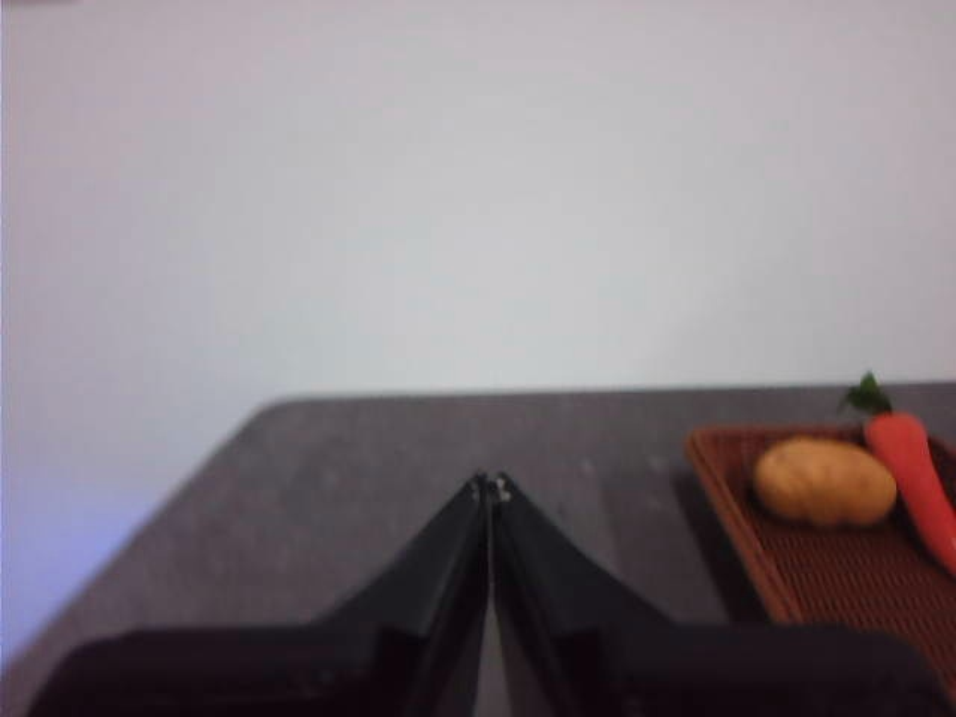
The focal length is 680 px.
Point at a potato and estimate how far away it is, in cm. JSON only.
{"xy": [822, 481], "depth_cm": 47.4}
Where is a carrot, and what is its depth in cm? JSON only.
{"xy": [898, 439], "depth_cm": 49.8}
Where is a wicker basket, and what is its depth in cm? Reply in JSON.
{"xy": [871, 578], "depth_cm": 43.9}
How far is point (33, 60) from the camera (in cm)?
68.8
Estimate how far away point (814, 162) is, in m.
0.73
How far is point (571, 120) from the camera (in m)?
0.71
